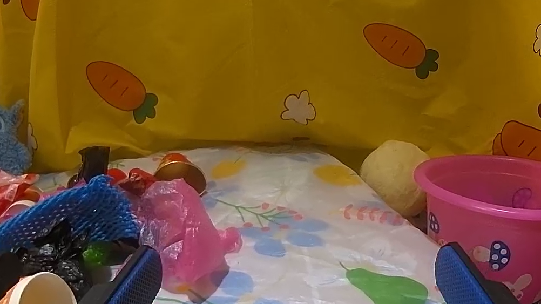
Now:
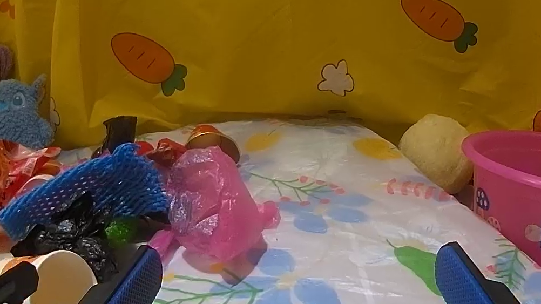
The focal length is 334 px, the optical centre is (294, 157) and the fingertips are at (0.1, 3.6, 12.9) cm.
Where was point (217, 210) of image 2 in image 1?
[182, 236]
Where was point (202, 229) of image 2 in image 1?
[168, 254]
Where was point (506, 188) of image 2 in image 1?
[454, 213]
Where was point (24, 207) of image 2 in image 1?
[8, 231]
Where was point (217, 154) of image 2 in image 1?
[182, 186]
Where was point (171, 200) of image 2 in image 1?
[141, 227]
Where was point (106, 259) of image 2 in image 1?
[83, 281]
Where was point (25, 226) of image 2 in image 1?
[9, 249]
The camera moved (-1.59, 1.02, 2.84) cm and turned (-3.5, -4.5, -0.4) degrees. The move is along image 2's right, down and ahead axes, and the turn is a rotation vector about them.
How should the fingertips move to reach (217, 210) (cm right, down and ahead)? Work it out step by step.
In image 1: (182, 236)
Lens distortion: small
With the camera's turn undone = (182, 236) rotated by (3.5, 4.5, 0.4) degrees = (211, 213)
Shift in x = 211 - 217 = -6 px, too small to triangulate
Estimated depth ~ 25.8 cm
Right of the camera ~ -6.1 cm
Down from the camera ~ 4.2 cm
Offset = (right, down, depth) - fingertips = (-6.1, 4.2, 25.8) - (0.1, 3.6, 12.9) = (-6.2, 0.6, 12.9) cm
Would closing now pinch that exact spot? no
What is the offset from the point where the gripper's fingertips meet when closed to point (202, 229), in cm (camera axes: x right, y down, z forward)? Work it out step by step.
In image 1: (168, 254)
Lens distortion: too large to triangulate
Estimated depth ~ 25.3 cm
Right of the camera ~ -7.3 cm
Down from the camera ~ 5.7 cm
Offset = (right, down, depth) - fingertips = (-7.3, 5.7, 25.3) - (0.1, 3.6, 12.9) = (-7.4, 2.1, 12.4) cm
Would closing now pinch that exact spot? no
